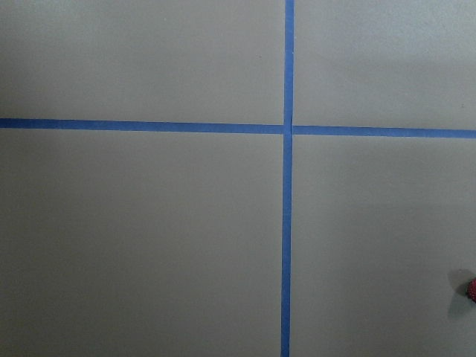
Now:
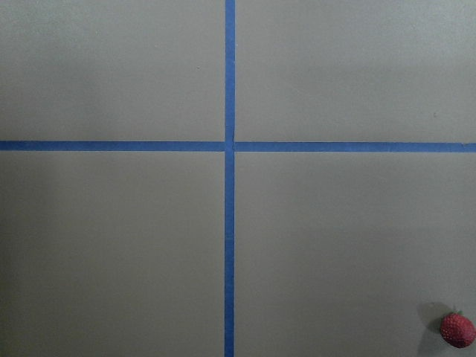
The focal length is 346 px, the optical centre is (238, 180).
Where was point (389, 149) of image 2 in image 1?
[425, 135]
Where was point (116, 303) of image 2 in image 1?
[180, 275]
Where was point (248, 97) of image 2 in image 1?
[305, 85]
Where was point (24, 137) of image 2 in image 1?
[92, 117]
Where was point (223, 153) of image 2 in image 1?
[282, 136]
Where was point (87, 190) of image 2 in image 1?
[154, 168]
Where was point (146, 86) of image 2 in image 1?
[211, 72]
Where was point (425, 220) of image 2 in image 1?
[454, 197]
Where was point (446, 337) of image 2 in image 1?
[475, 297]
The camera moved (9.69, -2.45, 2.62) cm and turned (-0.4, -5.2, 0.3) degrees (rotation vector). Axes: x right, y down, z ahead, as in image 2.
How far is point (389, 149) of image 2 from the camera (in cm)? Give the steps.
Match in image 1: (425, 135)
Lens distortion: small
Corrected for the turn = (425, 135) rotated by (0.4, 5.2, -0.3) degrees = (468, 129)
Disparity in x = 468 - 389 = 79 px
Pixels from centre = 468 - 238 = 230 px
Depth = (focal length * move right - pixels from centre * move ahead) / disparity = (346 * 9.69 - 230 * 2.62) / 79 = (3352.74 - 602.6) / 79 = 2750.14 / 79 = 34.8 cm
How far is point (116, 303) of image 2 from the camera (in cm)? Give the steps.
Match in image 1: (180, 275)
Lens distortion: small
Corrected for the turn = (180, 275) rotated by (0.4, 5.2, -0.3) degrees = (212, 272)
Disparity in x = 212 - 116 = 96 px
Pixels from centre = 212 - 238 = -26 px
Depth = (focal length * move right - pixels from centre * move ahead) / disparity = (346 * 9.69 - (-26) * 2.62) / 96 = (3352.74 - (-68.12)) / 96 = 3420.86 / 96 = 35.6 cm
